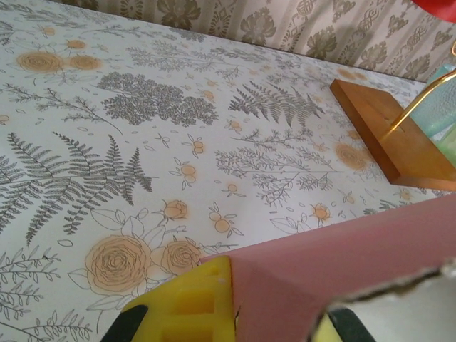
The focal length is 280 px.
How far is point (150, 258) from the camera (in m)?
0.189
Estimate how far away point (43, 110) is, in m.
0.245
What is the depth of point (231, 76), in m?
0.391
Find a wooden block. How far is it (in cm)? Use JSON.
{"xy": [410, 160], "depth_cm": 35.6}
